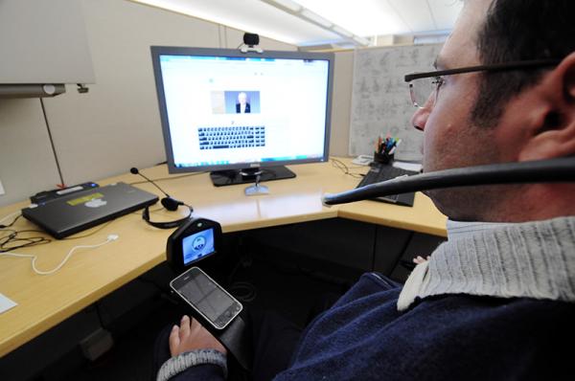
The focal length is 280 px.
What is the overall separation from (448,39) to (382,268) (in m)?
1.31

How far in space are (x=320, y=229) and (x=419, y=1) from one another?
161 inches

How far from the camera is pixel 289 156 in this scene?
1.05 m

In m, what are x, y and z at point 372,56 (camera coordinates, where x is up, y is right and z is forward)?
(0.57, 0.36, 1.18)

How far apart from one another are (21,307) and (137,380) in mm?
800

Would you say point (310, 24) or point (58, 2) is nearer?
point (58, 2)

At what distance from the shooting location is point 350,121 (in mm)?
1293

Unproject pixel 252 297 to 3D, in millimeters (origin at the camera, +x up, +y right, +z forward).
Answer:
(-566, -185, 1463)

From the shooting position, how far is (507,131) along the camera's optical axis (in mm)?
286

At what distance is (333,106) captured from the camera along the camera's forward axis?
4.28ft

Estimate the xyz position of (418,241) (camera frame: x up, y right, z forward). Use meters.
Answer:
(-0.25, 0.64, 1.35)

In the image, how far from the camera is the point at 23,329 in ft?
1.29

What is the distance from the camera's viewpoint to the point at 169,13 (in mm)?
1141

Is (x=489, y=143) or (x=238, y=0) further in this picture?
(x=238, y=0)

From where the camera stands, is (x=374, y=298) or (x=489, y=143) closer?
(x=489, y=143)

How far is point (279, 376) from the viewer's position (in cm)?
37

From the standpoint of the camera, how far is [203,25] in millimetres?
1291

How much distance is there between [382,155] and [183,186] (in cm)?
80

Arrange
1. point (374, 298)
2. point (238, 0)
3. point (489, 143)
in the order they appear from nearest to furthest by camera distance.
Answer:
point (489, 143) < point (374, 298) < point (238, 0)

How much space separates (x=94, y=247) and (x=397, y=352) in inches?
24.1

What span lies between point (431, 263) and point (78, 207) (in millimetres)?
812

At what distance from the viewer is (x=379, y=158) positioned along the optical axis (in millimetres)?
1176

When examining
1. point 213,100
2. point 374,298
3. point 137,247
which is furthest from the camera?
point 213,100
